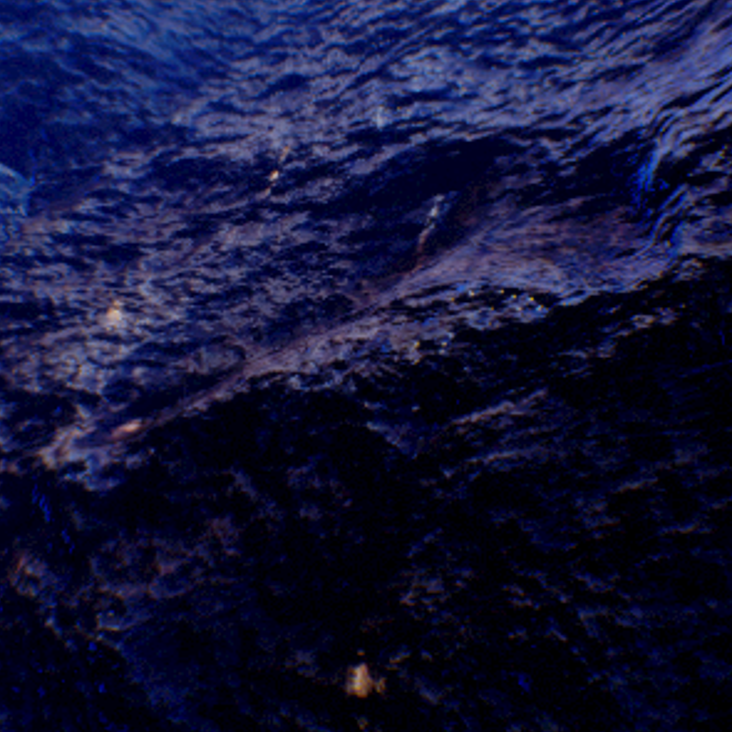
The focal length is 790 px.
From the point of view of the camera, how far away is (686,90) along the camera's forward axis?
214 cm

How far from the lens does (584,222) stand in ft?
7.10

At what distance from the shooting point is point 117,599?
2.13 metres

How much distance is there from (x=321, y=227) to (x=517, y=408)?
1.25 metres

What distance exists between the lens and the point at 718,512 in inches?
63.3

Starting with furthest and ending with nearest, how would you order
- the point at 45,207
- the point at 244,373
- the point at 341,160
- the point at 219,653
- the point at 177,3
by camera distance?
the point at 177,3 > the point at 45,207 > the point at 341,160 > the point at 244,373 > the point at 219,653

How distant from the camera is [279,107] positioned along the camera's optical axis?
11.1 feet

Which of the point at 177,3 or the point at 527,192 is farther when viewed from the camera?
the point at 177,3

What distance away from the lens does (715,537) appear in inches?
63.2

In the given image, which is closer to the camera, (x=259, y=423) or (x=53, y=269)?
(x=259, y=423)

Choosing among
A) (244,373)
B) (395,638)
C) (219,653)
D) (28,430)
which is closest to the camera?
(395,638)

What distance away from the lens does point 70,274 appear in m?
3.08

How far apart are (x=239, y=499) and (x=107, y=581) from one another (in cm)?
43

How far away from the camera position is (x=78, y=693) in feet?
7.08

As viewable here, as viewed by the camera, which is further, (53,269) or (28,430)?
(53,269)

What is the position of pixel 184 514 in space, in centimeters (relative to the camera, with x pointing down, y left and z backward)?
(39, 49, -216)

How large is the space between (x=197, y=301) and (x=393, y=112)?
1039 mm

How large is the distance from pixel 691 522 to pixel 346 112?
214cm

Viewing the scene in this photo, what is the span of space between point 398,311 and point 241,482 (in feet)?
2.02

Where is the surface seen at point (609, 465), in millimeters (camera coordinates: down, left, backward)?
(196, -502, -1732)

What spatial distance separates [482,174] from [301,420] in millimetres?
1042

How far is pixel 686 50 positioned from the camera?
2390 millimetres

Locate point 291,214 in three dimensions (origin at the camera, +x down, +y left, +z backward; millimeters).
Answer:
(-572, 282, -2892)
